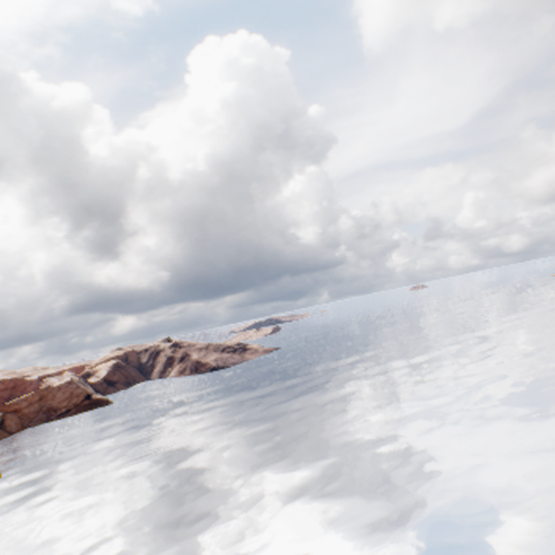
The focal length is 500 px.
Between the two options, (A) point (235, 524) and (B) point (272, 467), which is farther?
(B) point (272, 467)

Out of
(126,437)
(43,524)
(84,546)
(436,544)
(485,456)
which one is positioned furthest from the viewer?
(126,437)

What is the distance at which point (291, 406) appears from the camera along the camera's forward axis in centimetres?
6960

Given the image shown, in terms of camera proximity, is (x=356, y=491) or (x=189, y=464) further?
(x=189, y=464)

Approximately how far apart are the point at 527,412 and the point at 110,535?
35.8 metres

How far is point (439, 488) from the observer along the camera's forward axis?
107 ft

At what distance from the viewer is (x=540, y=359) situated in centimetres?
6067

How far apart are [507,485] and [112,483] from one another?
40346mm

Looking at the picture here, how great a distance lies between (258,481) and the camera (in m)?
43.2

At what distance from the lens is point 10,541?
45.1m

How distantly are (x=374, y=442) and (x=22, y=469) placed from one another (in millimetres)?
51059

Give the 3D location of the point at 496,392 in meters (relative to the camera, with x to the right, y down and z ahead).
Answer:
(23.77, 12.70, 51.24)

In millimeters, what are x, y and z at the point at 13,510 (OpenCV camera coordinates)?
(-25552, 23361, 53996)

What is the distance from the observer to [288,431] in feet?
187

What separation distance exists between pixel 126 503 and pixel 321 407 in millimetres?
26011

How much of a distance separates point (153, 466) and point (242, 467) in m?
13.7

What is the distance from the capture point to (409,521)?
29270mm

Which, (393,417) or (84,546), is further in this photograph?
(393,417)

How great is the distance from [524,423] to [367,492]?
51.3ft

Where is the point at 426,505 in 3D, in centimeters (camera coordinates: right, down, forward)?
(958, 1467, 3059)

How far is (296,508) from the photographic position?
35742mm

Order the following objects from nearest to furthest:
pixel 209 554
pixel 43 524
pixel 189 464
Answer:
pixel 209 554
pixel 43 524
pixel 189 464

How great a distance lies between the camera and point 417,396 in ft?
189
